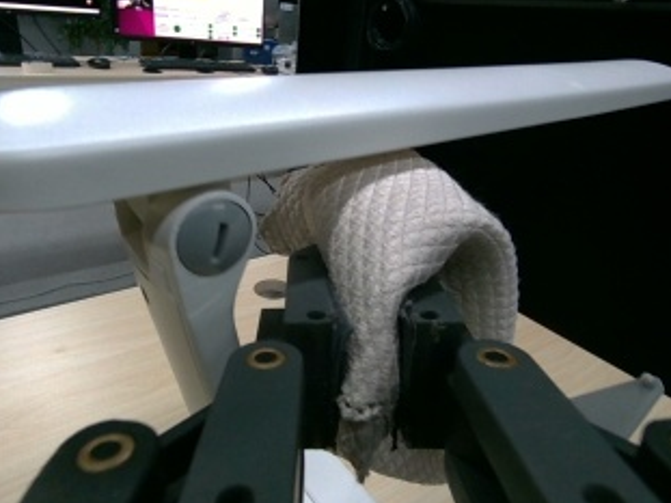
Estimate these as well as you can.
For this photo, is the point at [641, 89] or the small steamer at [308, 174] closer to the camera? I can't see the small steamer here.
What is the distance between the camera and the cream quilted cloth at [398, 238]? The depth is 8.6 cm.
